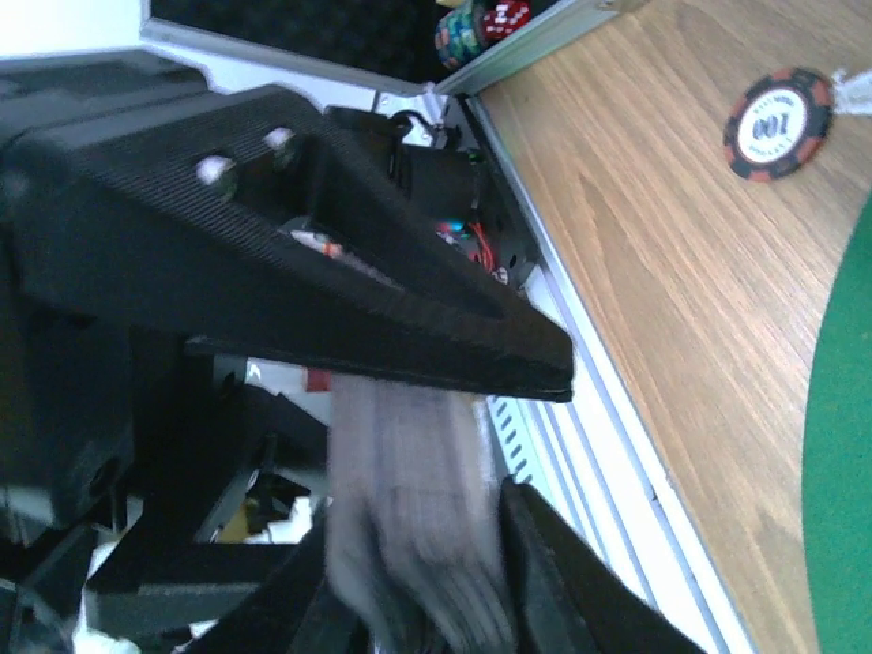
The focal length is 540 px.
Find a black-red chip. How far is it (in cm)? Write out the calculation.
Pixel: (777, 128)
Opposite edges: (777, 72), (777, 177)
Apparent size = 177 − 72 = 105 px
True size ≈ 3.9 cm
Distance from the camera = focal length × true size / apparent size = 540 × 3.9 / 105 = 20.1 cm
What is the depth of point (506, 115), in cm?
38.3
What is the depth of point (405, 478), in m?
0.069
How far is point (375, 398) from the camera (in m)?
0.079
